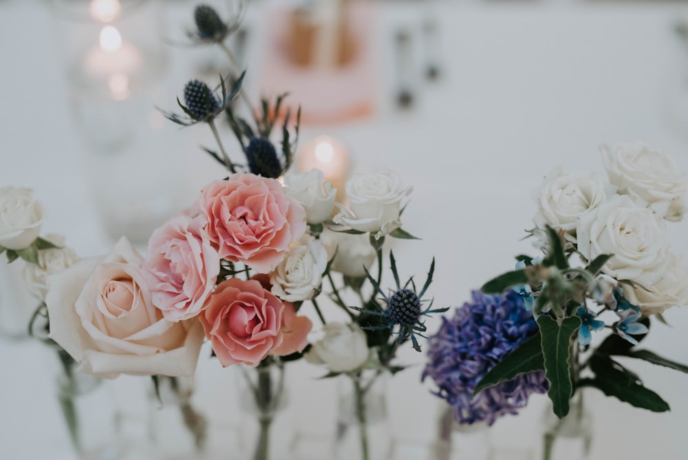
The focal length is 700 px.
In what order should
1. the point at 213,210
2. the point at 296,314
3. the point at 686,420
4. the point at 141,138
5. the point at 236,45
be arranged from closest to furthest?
1. the point at 213,210
2. the point at 296,314
3. the point at 686,420
4. the point at 141,138
5. the point at 236,45

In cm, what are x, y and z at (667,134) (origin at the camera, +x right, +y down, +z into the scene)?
(52, -15, 111)

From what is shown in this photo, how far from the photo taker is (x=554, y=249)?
16.4 inches

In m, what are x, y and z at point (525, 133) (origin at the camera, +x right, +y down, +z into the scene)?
(0.30, -0.16, 1.15)

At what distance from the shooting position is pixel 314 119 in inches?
46.4

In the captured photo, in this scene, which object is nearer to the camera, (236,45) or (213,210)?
(213,210)

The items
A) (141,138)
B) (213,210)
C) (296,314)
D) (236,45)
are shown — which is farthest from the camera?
(236,45)

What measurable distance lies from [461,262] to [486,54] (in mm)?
540

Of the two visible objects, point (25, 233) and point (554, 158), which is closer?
point (25, 233)

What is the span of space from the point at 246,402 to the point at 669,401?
40 centimetres

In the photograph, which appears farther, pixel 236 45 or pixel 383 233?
pixel 236 45

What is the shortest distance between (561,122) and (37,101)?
0.92 meters

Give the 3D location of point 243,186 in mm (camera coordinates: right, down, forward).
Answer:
(-66, -28, 452)

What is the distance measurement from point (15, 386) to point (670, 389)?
2.34ft

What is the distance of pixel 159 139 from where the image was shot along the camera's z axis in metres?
1.03

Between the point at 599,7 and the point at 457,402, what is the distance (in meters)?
1.10

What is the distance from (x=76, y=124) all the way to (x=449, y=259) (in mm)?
565

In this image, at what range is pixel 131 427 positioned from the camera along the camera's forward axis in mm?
750

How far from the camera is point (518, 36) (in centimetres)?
132

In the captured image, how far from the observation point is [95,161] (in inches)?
39.4

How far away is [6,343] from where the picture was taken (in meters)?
0.86

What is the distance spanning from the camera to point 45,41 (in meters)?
1.35

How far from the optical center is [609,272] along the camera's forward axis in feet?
1.41
